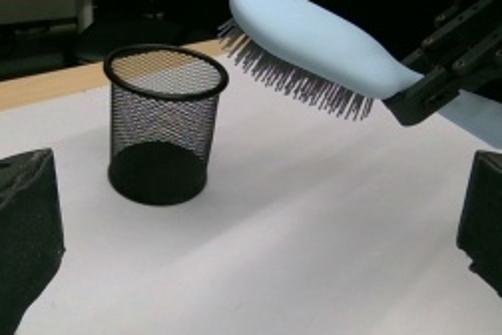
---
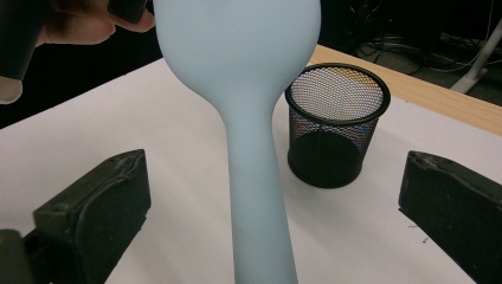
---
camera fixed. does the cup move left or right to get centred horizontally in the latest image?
left
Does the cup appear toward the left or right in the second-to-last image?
left
